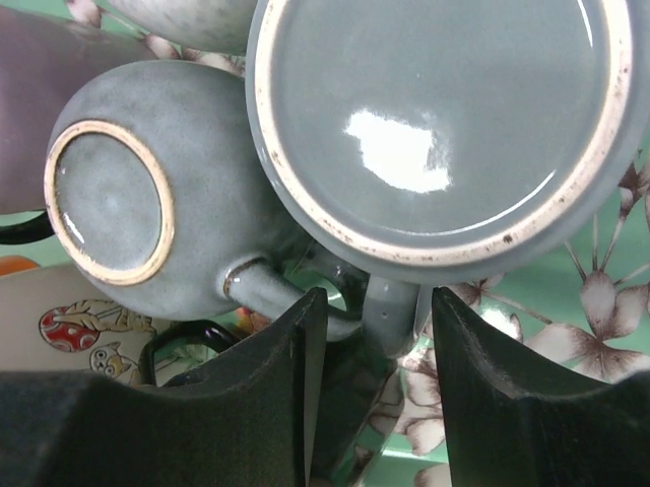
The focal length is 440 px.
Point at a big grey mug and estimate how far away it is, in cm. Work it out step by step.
Pixel: (183, 237)
Edge pixels: (111, 70), (218, 314)
Size in the image = √((218 − 111)² + (314 − 70)²) = 266 px
Physical size ≈ 8.7 cm
Distance from the camera = focal length × physical size / size in the image = 440 × 8.7 / 266 = 14.4 cm
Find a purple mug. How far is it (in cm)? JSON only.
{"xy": [24, 56], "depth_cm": 15.8}
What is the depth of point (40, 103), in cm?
16.1
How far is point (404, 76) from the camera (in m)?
0.11
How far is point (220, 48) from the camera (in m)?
0.15
